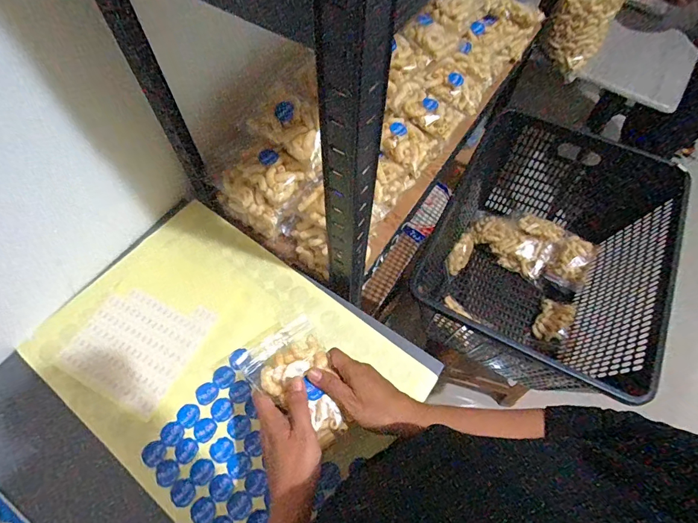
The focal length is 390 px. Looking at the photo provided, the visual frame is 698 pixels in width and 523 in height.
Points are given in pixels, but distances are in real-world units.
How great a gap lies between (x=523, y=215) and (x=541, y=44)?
0.412 m

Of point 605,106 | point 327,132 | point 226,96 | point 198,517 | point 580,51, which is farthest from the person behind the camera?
point 605,106

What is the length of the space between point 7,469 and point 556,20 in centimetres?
127.0

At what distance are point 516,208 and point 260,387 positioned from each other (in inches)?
34.47

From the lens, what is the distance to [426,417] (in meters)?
0.408

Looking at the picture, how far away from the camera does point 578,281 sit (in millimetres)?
928

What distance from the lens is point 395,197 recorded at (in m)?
0.659

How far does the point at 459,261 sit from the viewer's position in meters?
0.973

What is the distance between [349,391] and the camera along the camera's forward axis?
0.420 metres

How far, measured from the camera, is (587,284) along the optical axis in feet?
3.048

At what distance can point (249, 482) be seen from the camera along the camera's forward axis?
460 mm

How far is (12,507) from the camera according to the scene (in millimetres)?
442

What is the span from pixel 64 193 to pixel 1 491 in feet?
1.165

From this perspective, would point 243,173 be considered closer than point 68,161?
No

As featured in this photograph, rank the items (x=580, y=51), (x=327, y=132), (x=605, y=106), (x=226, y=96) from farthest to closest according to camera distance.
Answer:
1. (x=605, y=106)
2. (x=580, y=51)
3. (x=226, y=96)
4. (x=327, y=132)

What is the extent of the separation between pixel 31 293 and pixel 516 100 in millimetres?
1092

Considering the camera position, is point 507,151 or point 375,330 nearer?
point 375,330

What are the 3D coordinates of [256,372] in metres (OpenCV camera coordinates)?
(-0.102, 0.122, 0.427)

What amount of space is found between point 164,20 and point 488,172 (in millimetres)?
817

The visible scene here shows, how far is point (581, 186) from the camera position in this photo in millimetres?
929

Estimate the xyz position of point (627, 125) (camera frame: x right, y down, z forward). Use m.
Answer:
(0.923, -0.452, 1.285)

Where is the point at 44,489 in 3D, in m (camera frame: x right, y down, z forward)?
(-0.355, 0.266, 0.452)
